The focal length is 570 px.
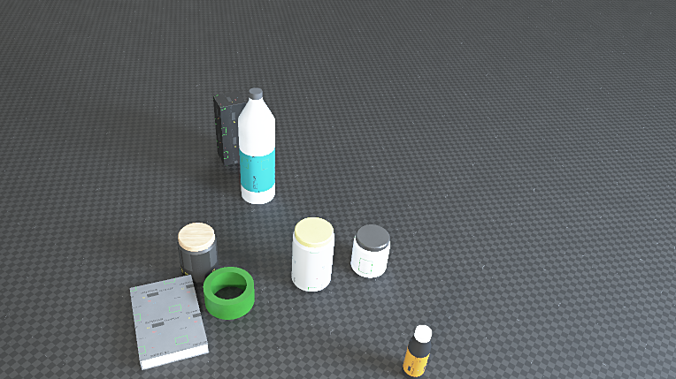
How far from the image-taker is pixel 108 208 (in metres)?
1.428

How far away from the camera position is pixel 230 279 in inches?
49.20

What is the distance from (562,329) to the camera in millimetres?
1242

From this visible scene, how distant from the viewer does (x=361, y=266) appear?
129.1cm

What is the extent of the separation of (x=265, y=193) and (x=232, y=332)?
414 millimetres

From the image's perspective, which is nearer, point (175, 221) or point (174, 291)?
point (174, 291)

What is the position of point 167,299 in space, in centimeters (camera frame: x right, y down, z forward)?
(-35.7, 23.2, 118.6)

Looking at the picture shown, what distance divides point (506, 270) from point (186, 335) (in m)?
0.749

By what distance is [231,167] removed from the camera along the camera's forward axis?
159.4 centimetres

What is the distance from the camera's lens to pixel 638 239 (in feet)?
4.869

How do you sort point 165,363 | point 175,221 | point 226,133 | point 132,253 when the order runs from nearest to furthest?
point 165,363 → point 132,253 → point 175,221 → point 226,133

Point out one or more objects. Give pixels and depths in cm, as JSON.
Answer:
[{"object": "box", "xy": [227, 125], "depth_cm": 151.9}, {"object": "jar", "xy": [370, 251], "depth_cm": 125.8}, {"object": "bottle", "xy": [417, 353], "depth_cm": 106.1}]

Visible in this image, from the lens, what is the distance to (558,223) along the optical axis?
1509 mm

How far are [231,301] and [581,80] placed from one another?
1.622m

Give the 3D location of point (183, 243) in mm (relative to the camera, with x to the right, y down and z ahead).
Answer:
(-327, 114, 1199)

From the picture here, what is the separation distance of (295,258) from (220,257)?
211mm

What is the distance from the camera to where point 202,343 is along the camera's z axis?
3.646ft
